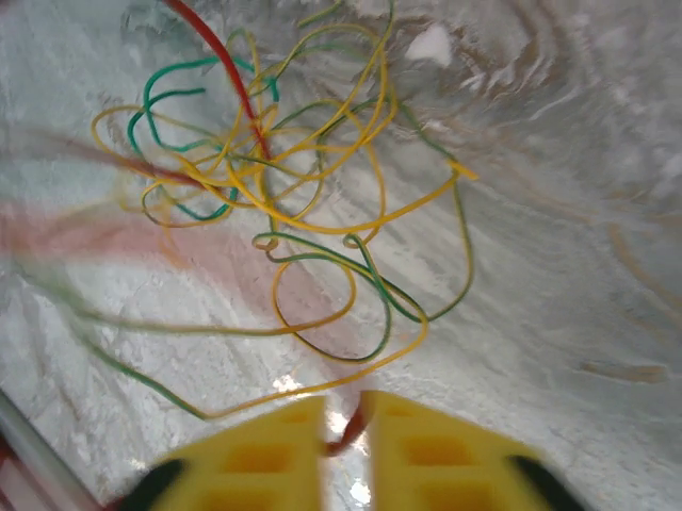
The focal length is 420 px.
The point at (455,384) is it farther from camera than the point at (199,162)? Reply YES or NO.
NO
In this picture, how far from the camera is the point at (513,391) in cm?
Measured from the camera, the point at (513,391) is 15.2 cm away.
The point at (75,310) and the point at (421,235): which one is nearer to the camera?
Checking the point at (75,310) against the point at (421,235), the one with less depth is the point at (421,235).
